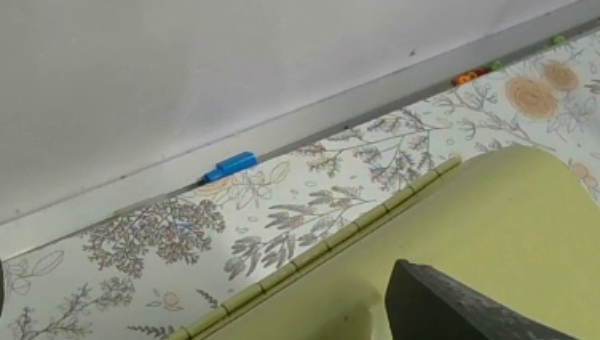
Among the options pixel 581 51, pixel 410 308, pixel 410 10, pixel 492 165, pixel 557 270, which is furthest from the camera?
pixel 581 51

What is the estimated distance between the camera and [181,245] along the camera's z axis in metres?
0.38

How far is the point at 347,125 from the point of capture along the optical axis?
48.1 cm

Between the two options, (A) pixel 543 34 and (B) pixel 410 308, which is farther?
(A) pixel 543 34

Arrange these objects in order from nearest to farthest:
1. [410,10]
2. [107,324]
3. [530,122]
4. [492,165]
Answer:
[492,165] < [107,324] < [410,10] < [530,122]

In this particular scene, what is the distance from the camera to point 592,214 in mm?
199

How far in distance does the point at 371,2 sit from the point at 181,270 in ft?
0.63

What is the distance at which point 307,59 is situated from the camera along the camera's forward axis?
42.7 centimetres

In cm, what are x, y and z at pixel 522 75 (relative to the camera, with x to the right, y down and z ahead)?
(16.3, -7.0, 53.8)

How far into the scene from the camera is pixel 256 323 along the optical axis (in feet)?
0.54

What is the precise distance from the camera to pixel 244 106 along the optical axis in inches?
16.85

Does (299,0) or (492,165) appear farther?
(299,0)

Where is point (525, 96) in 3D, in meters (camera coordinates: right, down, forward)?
(0.162, -0.053, 0.527)

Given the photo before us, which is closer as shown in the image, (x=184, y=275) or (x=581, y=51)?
(x=184, y=275)

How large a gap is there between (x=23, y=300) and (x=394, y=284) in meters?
0.25

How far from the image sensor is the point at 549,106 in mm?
529

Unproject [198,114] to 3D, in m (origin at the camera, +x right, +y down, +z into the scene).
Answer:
(-0.060, -0.033, 0.401)

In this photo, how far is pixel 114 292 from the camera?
0.35 meters

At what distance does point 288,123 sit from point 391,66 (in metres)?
0.10

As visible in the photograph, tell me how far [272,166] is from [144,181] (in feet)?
0.26

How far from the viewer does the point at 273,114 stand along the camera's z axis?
0.46 metres

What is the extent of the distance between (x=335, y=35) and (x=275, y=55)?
46 mm

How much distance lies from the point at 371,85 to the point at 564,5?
22.5 centimetres
